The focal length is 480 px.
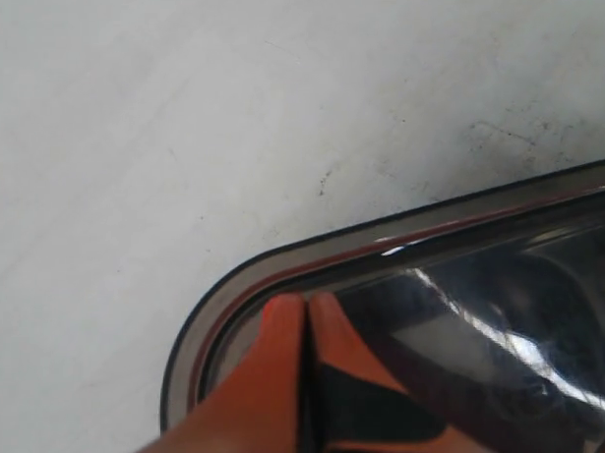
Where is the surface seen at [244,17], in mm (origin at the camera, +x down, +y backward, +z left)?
(-111, -252, 31)

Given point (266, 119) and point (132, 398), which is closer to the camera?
point (132, 398)

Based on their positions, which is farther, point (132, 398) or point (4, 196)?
point (4, 196)

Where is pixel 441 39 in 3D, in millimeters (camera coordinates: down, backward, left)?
(-98, -251, -73)

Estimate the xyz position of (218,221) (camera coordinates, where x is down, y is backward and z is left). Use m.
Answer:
(-0.002, -0.220, 0.038)

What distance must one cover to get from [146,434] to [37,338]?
0.06 meters

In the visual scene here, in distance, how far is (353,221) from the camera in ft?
0.73

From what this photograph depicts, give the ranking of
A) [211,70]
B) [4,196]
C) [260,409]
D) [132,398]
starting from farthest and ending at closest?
[211,70], [4,196], [132,398], [260,409]

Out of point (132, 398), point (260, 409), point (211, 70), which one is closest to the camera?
point (260, 409)

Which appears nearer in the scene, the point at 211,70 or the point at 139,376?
the point at 139,376

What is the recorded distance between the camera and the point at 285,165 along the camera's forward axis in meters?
0.23

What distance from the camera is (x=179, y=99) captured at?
0.24 metres

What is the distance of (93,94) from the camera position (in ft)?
0.77

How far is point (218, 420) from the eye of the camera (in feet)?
0.22

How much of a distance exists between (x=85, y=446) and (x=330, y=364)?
0.15 meters

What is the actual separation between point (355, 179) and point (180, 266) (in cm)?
8.9

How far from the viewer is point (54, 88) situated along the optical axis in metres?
0.24

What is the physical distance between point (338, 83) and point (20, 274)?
0.17m

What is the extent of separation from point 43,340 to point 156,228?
2.49 inches

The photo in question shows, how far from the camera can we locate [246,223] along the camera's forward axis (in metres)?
0.22

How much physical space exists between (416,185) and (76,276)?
158mm

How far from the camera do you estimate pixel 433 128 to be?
0.24m

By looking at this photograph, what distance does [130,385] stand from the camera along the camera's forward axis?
0.20m
